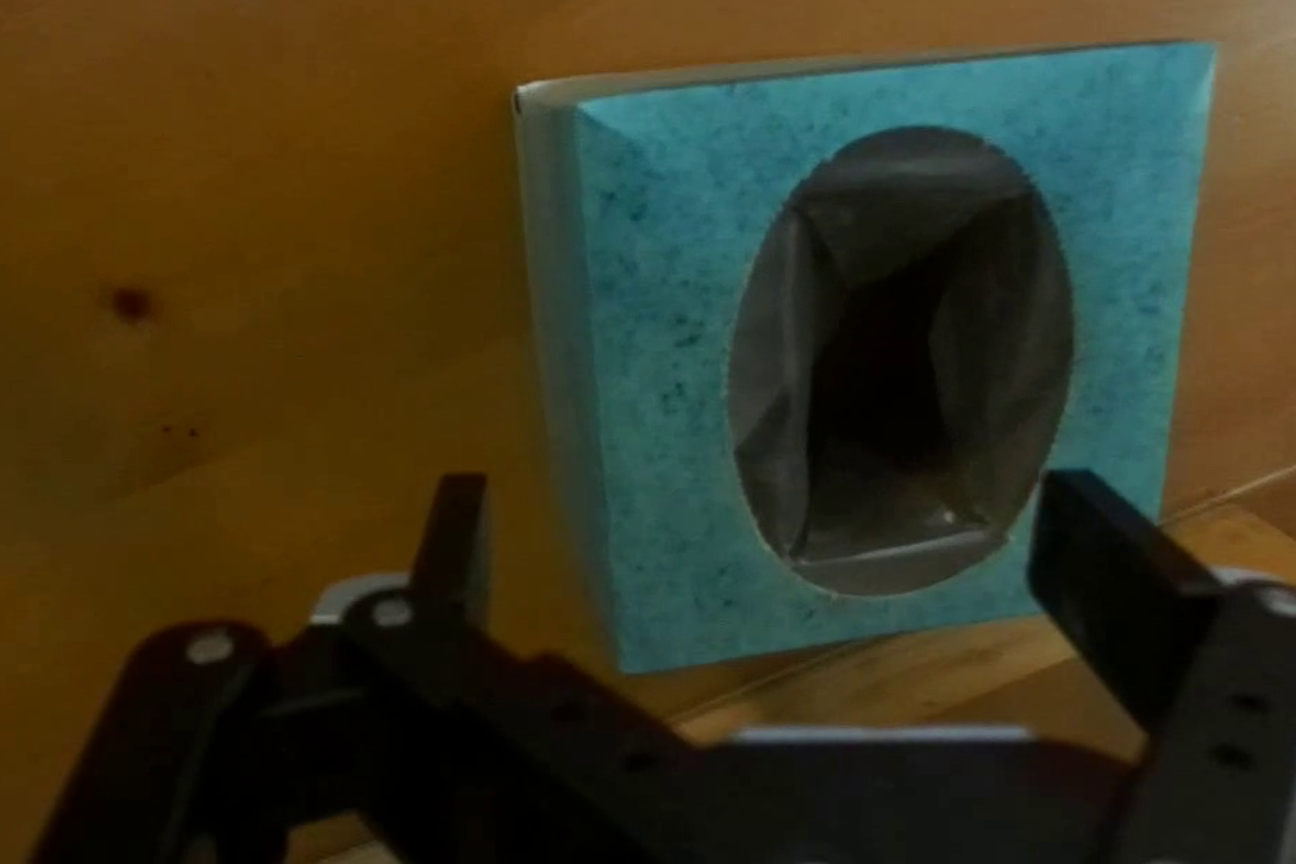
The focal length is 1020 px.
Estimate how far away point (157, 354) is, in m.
0.31
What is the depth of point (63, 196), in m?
0.29
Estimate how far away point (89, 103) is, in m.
0.28
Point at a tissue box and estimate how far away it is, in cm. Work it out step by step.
Location: (859, 247)
Edge pixels: (862, 60), (907, 630)
Size in pixels = √((907 − 862)² + (630 − 60)²) = 572 px
Actual size ≈ 11.4 cm
Depth = focal length × actual size / size in pixels = 1020 × 11.4 / 572 = 20.3 cm
